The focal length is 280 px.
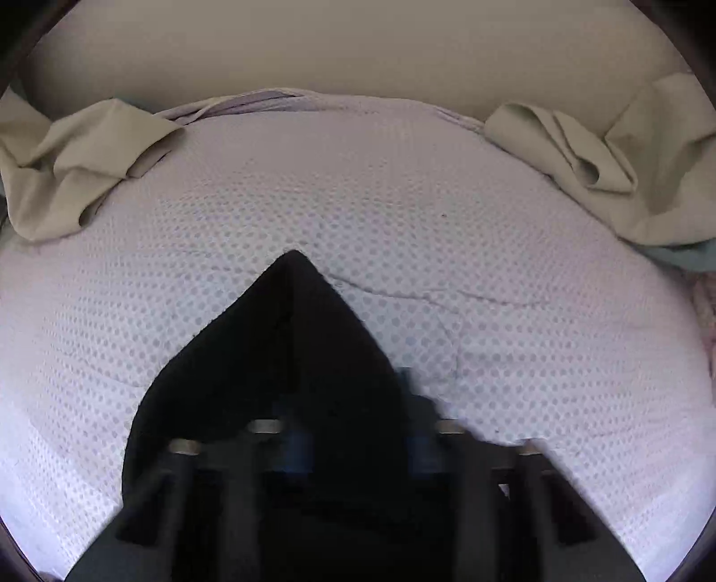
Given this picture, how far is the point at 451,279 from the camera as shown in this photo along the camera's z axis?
0.137 metres

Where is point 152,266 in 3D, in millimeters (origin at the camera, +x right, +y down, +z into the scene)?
(-122, -24, 134)

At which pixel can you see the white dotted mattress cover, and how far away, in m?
[402,224], 0.154 m

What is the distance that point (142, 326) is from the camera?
0.380ft

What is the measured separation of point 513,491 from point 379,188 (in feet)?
0.579

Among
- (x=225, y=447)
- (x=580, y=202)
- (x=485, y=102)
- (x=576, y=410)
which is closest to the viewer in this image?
(x=225, y=447)

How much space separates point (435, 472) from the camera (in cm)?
6.7

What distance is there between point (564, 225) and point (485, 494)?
209mm

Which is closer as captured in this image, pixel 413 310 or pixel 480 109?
pixel 413 310

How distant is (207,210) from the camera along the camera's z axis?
6.16 inches

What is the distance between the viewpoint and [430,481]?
68 millimetres

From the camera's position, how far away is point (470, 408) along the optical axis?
10.6cm

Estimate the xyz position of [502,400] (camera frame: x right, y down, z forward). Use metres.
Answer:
(0.067, 0.042, 0.107)

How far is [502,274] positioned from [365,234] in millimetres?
81

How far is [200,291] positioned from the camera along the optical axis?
0.420 ft

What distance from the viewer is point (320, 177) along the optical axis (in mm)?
173

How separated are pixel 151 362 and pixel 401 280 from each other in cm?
13.3

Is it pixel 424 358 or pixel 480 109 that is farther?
pixel 480 109
